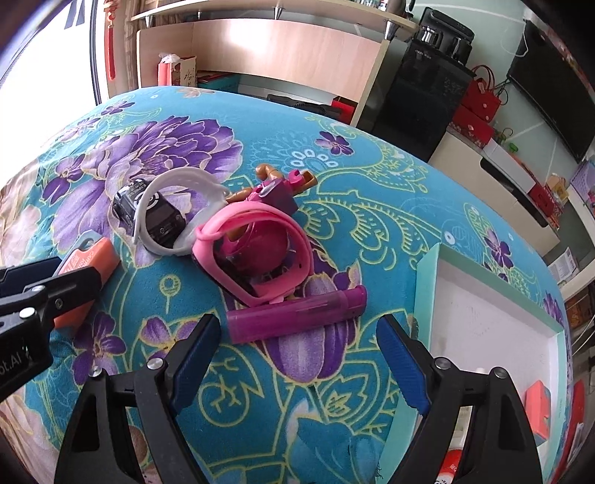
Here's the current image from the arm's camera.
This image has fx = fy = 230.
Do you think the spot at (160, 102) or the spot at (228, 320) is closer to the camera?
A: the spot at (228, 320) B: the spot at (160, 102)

A: the spot at (228, 320)

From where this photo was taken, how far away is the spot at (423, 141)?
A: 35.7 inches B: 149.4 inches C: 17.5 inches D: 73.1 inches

A: 35.7 inches

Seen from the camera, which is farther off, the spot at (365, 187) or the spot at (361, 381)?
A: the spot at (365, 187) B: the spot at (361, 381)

A: the spot at (365, 187)

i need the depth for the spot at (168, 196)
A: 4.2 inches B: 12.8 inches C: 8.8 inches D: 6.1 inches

D: 6.1 inches

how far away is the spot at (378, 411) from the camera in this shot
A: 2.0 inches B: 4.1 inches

B: 4.1 inches

